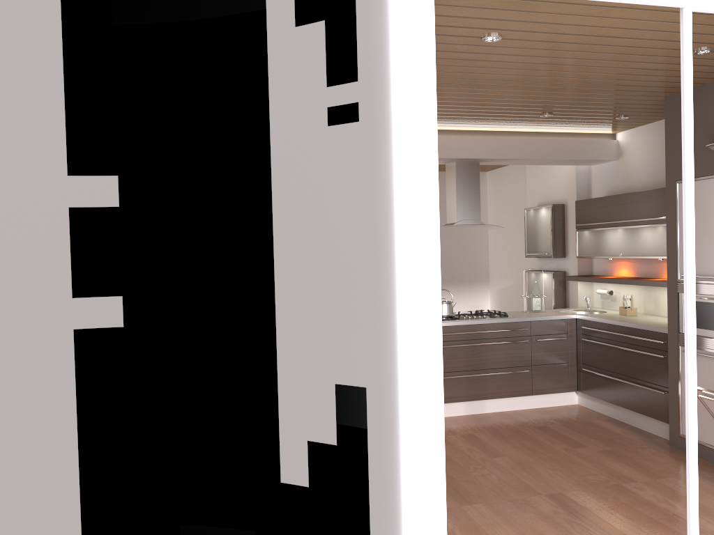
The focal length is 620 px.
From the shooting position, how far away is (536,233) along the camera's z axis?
7.19 metres

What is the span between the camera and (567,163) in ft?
20.9

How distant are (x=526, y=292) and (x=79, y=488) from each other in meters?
6.32

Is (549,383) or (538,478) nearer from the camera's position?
(538,478)

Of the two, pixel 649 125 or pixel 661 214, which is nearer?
pixel 661 214

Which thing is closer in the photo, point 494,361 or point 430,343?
point 430,343

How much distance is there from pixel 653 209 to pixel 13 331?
5043mm

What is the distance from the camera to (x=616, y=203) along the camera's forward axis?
228 inches

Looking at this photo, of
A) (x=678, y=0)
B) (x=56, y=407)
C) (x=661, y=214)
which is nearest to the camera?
(x=56, y=407)

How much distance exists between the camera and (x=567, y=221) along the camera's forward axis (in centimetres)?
685

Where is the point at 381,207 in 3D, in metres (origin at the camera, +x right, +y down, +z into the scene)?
(0.08, -0.20, 2.04)

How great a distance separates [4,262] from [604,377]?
5175 mm

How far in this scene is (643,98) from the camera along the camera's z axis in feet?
15.6

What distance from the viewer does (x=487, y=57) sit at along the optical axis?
11.9 ft

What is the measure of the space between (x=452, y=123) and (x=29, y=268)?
14.2 feet

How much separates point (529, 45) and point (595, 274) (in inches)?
150

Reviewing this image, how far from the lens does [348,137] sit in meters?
2.01

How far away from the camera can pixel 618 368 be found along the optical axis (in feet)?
17.9

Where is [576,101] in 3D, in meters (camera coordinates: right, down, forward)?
(1.71, -1.29, 4.80)

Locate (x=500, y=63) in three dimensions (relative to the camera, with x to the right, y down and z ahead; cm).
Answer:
(88, -124, 376)

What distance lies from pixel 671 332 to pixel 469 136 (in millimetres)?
2463

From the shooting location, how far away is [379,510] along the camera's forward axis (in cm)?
206

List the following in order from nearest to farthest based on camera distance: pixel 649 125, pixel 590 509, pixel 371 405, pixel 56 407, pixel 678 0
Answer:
pixel 56 407
pixel 371 405
pixel 678 0
pixel 590 509
pixel 649 125
